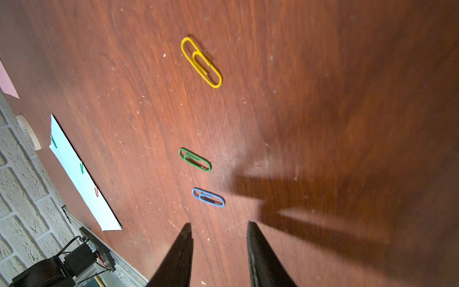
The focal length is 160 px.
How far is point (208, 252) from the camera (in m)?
0.15
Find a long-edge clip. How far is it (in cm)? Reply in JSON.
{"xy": [203, 72], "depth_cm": 8.3}
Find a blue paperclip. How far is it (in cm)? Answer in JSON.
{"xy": [206, 195], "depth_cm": 11.6}
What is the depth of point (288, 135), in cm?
7.2
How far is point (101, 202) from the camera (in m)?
0.28
